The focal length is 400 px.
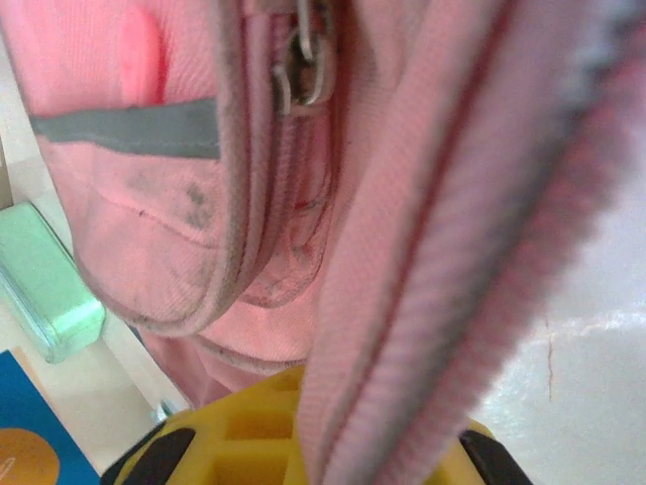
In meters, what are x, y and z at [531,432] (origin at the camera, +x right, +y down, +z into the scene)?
(0.094, 0.085, 0.173)

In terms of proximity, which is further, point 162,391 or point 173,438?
point 162,391

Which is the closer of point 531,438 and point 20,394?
point 531,438

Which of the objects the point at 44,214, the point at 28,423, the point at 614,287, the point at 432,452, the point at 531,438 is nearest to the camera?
the point at 432,452

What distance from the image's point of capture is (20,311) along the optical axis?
1.853 feet

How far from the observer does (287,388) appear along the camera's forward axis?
80mm

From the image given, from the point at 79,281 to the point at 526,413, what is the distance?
0.63 meters

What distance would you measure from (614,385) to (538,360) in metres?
0.02

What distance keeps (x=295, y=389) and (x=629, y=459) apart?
149 millimetres

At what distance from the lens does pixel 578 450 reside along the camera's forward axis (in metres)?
0.16

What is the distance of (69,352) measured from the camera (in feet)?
2.27

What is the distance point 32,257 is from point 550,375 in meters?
0.67

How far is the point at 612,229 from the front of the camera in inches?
4.60

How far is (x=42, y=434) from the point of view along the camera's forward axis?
0.72 m

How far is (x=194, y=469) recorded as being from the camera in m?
0.05

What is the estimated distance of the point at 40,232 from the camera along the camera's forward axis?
60.0cm

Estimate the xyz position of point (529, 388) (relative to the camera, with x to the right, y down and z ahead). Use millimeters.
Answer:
(87, 61, 163)

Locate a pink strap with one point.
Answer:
[434, 254]
